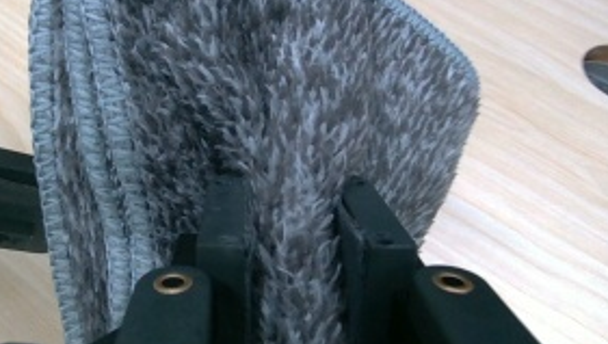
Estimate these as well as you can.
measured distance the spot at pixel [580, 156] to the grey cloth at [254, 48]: 10.4 inches
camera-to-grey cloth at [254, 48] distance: 3.7 inches
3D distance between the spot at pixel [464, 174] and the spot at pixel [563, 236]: 2.3 inches
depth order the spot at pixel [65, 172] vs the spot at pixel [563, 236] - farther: the spot at pixel [563, 236]
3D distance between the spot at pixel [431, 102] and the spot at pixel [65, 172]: 3.5 inches
